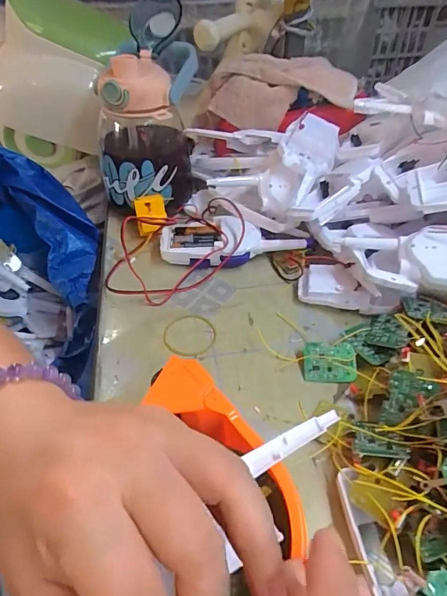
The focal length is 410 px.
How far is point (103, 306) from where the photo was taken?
411 mm

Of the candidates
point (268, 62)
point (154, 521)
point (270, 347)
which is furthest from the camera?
point (268, 62)

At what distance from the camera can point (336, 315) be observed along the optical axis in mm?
396

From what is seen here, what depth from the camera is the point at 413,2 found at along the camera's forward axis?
1.011m

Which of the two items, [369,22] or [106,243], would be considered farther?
[369,22]

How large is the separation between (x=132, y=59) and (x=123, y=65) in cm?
1.6

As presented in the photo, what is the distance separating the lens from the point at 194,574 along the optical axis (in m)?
0.125

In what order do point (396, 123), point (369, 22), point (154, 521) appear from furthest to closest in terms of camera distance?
point (369, 22)
point (396, 123)
point (154, 521)

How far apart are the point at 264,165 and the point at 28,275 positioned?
0.326 m

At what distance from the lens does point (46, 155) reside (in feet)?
2.301

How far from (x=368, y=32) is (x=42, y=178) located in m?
0.916

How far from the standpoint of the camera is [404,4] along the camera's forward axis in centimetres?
100.7

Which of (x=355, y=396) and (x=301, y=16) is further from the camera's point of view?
(x=301, y=16)

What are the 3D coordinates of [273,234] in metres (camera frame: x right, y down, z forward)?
(0.056, -0.071, 0.454)

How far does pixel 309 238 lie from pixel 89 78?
17.20 inches

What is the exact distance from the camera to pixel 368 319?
0.390 metres

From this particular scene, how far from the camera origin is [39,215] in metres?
0.483

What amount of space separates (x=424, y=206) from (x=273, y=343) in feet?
0.592

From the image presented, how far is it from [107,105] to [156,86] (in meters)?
0.061

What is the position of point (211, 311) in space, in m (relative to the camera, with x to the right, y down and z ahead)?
(-0.012, 0.013, 0.402)

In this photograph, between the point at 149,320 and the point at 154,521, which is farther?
the point at 149,320

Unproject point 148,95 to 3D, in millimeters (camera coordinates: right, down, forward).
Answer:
(-79, -213, 426)

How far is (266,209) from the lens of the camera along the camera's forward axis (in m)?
0.457
